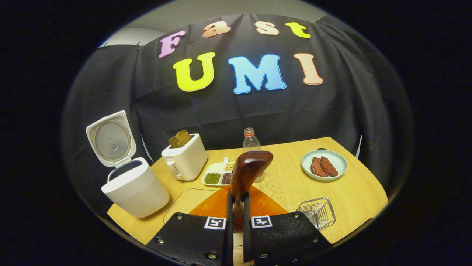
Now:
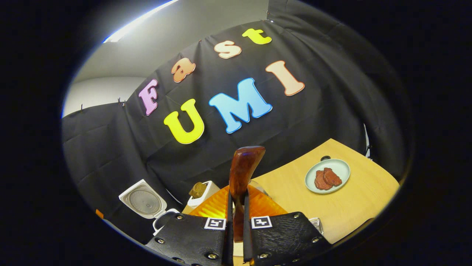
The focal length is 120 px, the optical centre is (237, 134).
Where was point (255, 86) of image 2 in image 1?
[278, 63]
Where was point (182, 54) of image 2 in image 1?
[222, 19]
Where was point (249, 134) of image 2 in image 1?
[255, 102]
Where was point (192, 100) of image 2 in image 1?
[212, 54]
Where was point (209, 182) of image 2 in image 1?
[196, 135]
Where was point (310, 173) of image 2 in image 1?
[307, 156]
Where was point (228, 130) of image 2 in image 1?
[235, 91]
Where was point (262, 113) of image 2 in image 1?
[275, 88]
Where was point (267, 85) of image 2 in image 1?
[289, 67]
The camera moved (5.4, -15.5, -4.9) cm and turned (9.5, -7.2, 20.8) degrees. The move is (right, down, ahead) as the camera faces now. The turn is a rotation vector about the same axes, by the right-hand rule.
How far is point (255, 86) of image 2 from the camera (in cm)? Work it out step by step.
In image 1: (278, 63)
Lens distortion: too large to triangulate
Estimated depth ≈ 75.6 cm
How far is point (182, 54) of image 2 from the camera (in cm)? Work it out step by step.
In image 1: (222, 19)
Lens distortion: too large to triangulate
Estimated depth ≈ 77.1 cm
